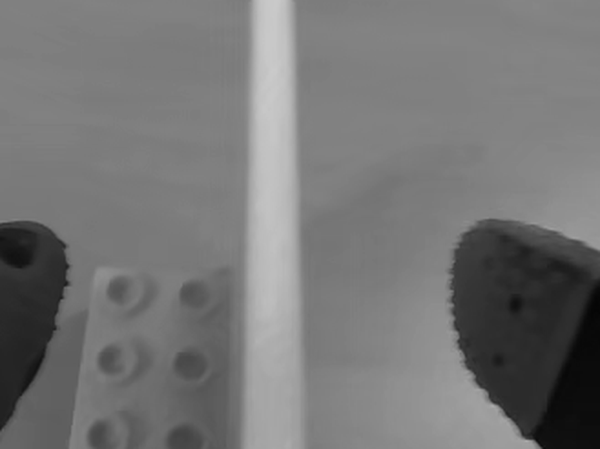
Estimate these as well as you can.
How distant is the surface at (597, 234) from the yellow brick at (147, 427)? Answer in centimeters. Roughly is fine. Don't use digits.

fourteen centimetres

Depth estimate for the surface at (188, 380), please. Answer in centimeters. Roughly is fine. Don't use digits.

fourteen centimetres

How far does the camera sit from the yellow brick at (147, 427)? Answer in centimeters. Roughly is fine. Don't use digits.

thirteen centimetres

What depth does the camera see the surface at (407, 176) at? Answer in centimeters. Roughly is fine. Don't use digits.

twenty-one centimetres

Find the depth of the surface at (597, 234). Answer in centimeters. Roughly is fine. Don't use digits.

twenty-one centimetres

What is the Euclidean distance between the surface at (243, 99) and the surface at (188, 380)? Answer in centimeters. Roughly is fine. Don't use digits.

ten centimetres

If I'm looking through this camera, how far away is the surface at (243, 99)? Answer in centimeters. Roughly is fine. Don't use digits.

twenty-one centimetres

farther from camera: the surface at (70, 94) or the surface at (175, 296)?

the surface at (70, 94)

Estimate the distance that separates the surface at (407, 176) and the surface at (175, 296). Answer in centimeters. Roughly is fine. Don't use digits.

nine centimetres

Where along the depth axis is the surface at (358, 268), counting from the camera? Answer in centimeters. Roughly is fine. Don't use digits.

nineteen centimetres

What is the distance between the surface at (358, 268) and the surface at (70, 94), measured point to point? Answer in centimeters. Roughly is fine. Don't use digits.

ten centimetres

